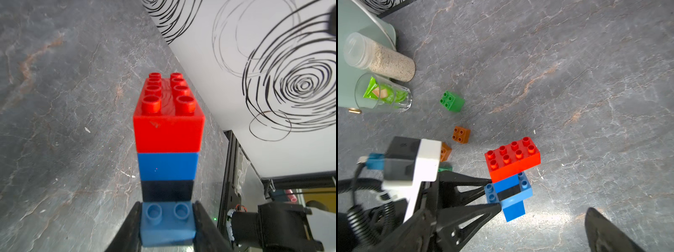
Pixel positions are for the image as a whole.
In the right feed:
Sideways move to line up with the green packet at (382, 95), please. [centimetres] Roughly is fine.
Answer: left 28cm
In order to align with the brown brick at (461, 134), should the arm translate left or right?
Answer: left
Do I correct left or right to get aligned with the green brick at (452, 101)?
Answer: left
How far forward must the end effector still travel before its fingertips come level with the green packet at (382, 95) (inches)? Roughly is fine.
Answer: approximately 11in
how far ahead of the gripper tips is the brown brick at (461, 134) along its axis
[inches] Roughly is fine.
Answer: approximately 10in
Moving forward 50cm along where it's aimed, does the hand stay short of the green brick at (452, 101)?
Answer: nope
